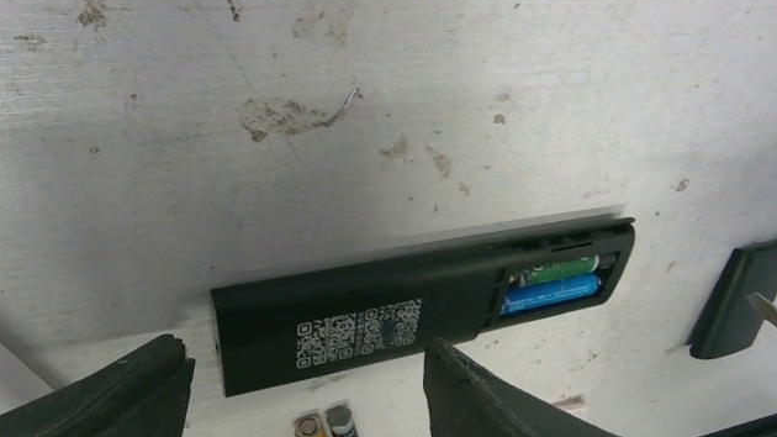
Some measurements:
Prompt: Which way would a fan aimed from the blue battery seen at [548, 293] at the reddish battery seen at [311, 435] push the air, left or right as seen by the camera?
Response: left

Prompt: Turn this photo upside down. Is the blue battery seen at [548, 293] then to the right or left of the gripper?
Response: left

